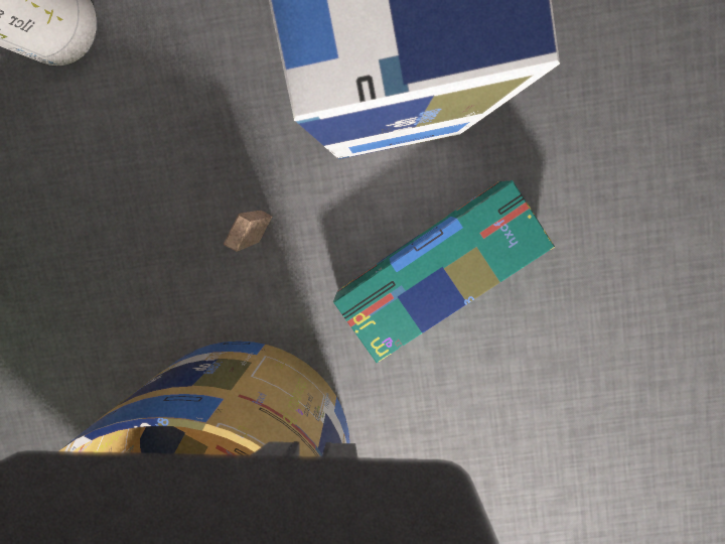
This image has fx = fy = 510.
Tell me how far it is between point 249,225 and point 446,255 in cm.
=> 11.3
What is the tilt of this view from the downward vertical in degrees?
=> 9
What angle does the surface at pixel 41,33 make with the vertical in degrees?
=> 0
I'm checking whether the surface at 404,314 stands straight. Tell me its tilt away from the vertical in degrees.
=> 90
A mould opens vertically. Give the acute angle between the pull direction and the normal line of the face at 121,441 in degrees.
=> 88
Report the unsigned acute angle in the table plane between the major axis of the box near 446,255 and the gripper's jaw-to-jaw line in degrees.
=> 35
